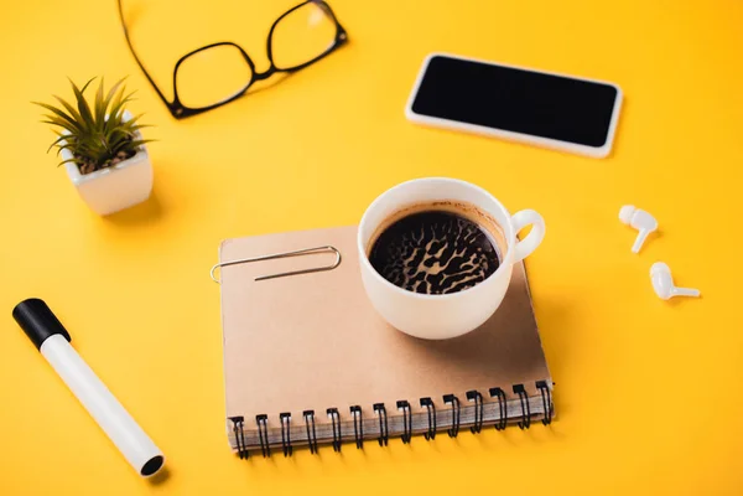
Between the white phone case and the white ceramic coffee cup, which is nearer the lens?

white ceramic coffee cup

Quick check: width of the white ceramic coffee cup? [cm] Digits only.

9.1

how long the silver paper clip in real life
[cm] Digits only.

8.1

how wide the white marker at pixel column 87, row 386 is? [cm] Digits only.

1.7

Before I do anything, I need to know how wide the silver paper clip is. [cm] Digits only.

1.5

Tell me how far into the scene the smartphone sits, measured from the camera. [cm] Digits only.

86.8

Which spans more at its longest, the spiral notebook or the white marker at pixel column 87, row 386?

spiral notebook

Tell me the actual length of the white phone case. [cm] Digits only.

13.5

